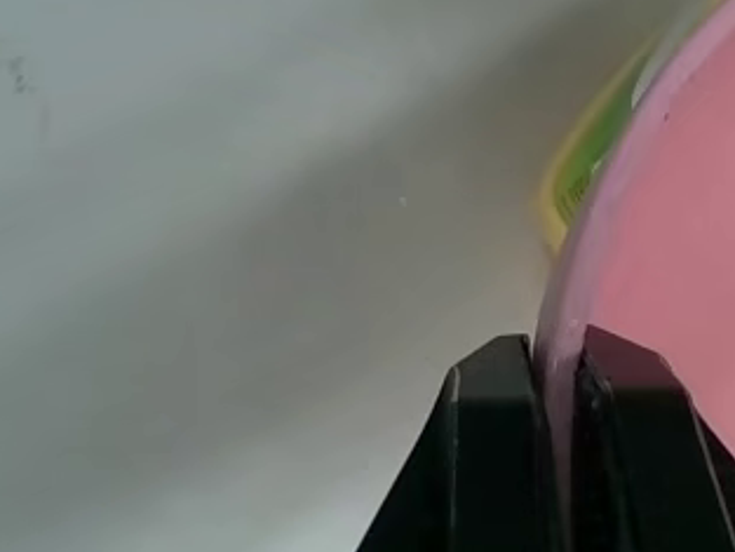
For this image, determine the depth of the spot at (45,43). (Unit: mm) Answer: 291 mm
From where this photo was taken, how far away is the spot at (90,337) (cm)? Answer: 27.6 cm
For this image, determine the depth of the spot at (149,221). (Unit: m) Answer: 0.283 m
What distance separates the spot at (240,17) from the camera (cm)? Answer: 29.9 cm
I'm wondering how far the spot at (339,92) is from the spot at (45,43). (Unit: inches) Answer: 3.4 in
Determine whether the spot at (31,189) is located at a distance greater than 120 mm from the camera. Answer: Yes
